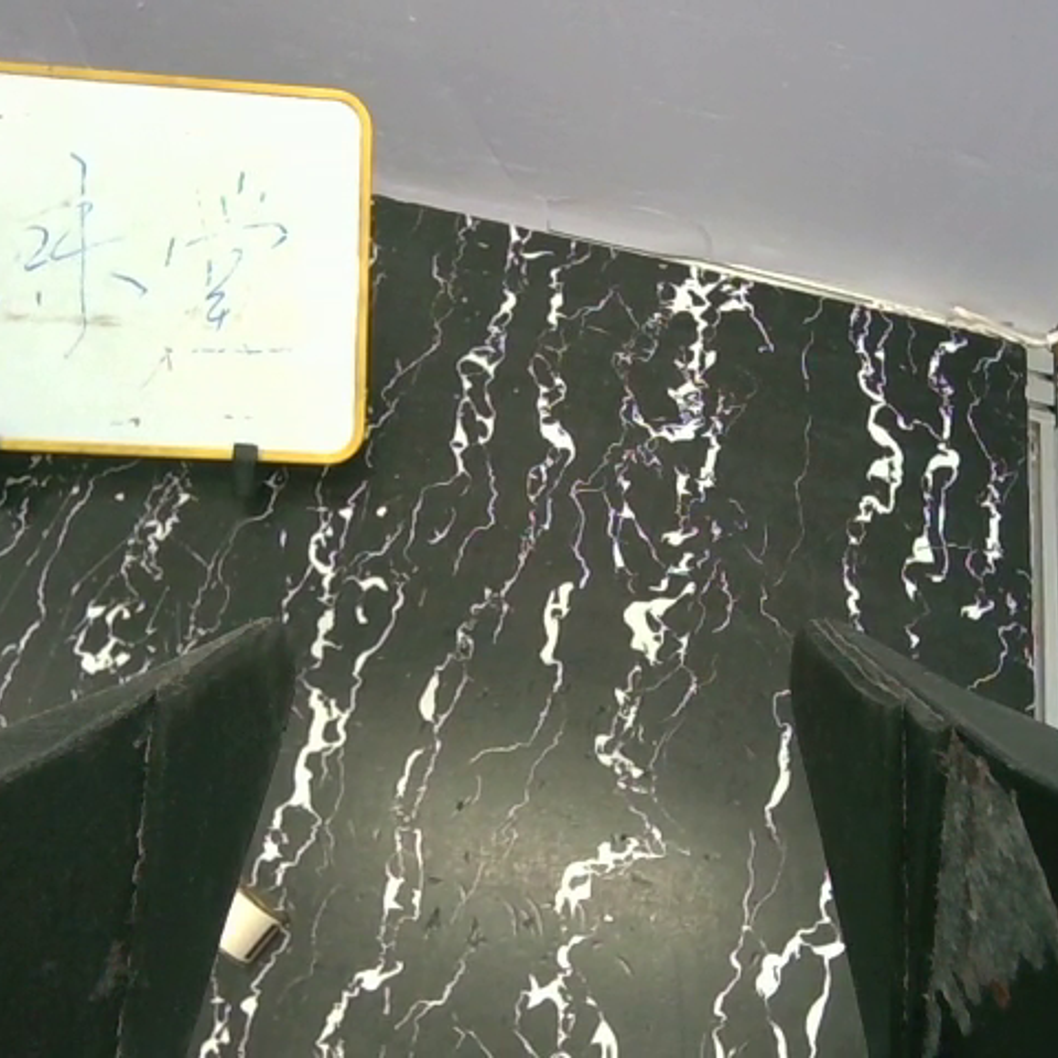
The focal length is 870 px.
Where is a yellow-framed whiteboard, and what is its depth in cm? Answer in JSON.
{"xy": [126, 254], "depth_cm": 48.7}
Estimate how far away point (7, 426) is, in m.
0.49
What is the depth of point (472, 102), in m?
0.58
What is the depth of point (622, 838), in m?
0.45
